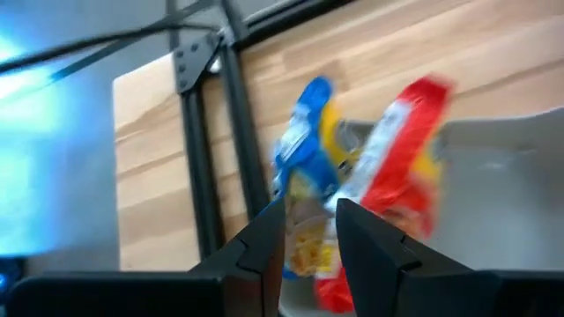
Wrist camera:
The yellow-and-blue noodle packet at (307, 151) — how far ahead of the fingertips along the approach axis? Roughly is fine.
6 cm in the pointing direction.
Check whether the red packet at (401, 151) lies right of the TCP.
yep
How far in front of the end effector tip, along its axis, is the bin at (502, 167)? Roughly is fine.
I'd say 11 cm.
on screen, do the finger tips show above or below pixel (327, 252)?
The finger tips appear above pixel (327, 252) in the 2D image.
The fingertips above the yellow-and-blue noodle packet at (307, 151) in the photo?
Nope.
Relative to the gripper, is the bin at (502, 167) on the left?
nope
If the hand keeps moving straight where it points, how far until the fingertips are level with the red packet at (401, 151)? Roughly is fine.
Approximately 3 cm.
